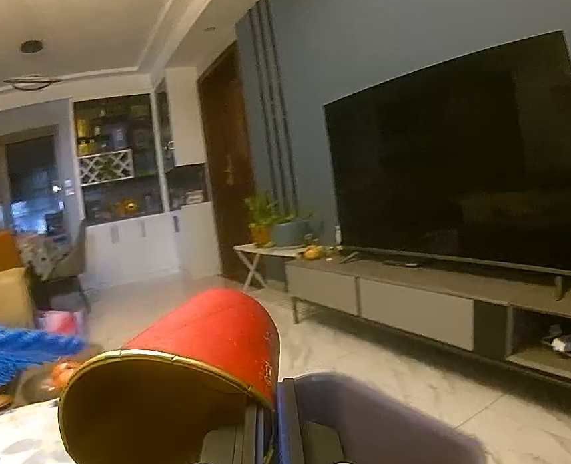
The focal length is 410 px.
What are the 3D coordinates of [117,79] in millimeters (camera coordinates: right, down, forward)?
(-2087, -2015, 4725)

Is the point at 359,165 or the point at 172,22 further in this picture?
the point at 172,22

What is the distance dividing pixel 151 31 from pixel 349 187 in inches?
115.02

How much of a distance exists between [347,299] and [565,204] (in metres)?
1.142

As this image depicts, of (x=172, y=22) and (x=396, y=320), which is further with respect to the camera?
(x=172, y=22)

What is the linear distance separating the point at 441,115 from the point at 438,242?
1.841 ft

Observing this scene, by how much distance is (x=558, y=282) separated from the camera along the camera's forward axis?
46.44 inches

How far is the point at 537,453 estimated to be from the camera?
0.910m

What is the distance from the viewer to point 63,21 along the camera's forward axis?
9.773 feet

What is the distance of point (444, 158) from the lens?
166.0 centimetres

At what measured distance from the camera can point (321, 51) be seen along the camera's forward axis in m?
2.540

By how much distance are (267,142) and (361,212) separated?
4.729 ft

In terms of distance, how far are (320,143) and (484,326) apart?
1.763 metres

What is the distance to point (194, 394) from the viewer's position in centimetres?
14.0

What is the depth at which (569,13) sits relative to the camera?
1135 mm

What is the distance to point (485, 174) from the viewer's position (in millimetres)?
1488

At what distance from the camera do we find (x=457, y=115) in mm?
1559

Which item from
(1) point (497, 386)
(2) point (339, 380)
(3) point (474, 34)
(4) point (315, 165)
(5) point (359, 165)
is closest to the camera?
(2) point (339, 380)

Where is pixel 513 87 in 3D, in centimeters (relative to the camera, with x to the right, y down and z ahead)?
(82.6, -55.9, 128.8)

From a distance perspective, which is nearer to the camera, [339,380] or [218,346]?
[218,346]

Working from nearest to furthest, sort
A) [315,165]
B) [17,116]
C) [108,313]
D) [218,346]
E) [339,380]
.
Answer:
[218,346] → [339,380] → [315,165] → [108,313] → [17,116]

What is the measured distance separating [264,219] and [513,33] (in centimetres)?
208.2

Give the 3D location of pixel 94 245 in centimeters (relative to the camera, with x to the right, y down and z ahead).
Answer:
(-233.7, 10.7, 469.8)
